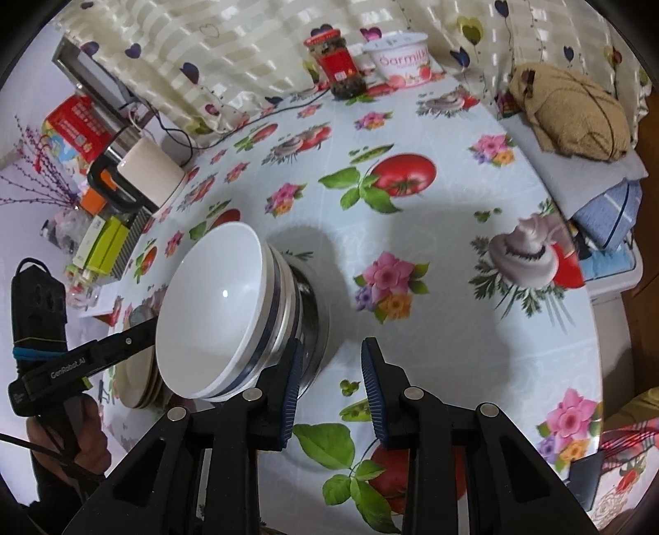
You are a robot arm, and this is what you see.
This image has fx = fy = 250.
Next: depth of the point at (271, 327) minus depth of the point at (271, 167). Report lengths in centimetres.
Approx. -22.6 cm
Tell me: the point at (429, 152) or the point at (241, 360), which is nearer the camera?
The point at (241, 360)
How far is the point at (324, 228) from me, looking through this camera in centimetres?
Approx. 23.8 cm
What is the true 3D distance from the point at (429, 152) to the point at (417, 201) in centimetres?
Approx. 7.3 cm
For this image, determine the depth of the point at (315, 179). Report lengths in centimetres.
Approx. 28.1 cm
